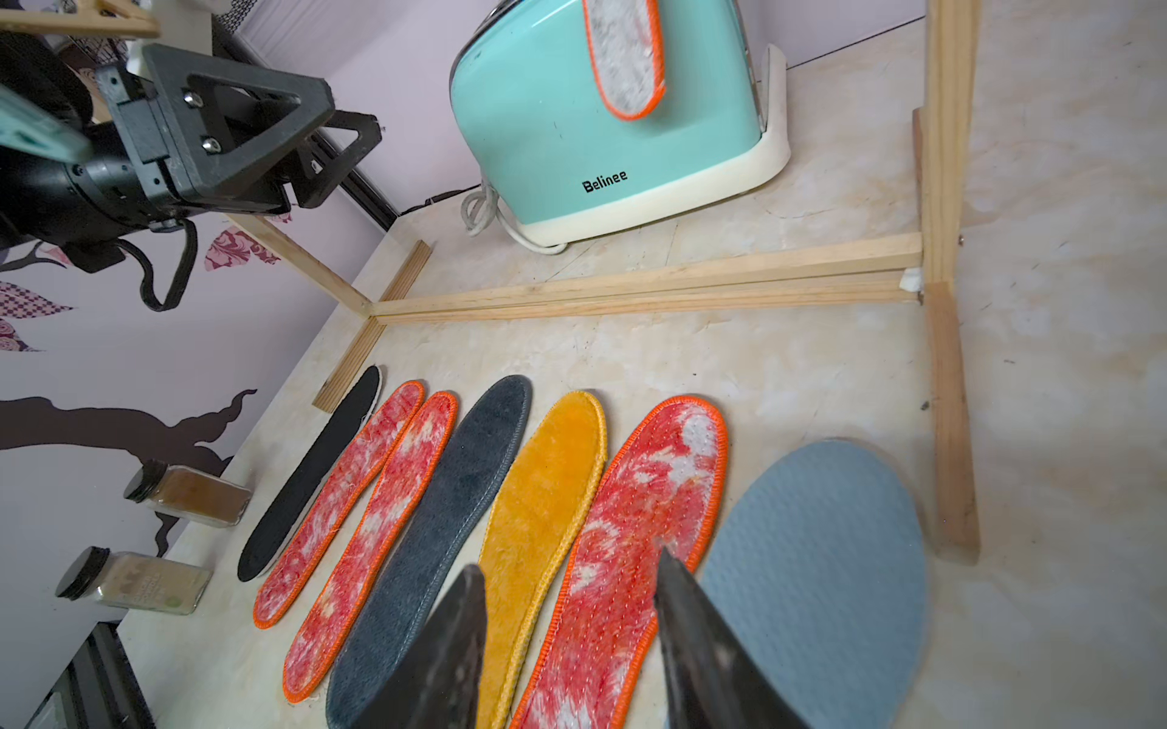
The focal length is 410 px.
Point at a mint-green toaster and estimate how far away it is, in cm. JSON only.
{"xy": [585, 173], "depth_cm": 36.8}
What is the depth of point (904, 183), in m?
0.278
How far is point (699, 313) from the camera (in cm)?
31.0
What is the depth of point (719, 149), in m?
0.323
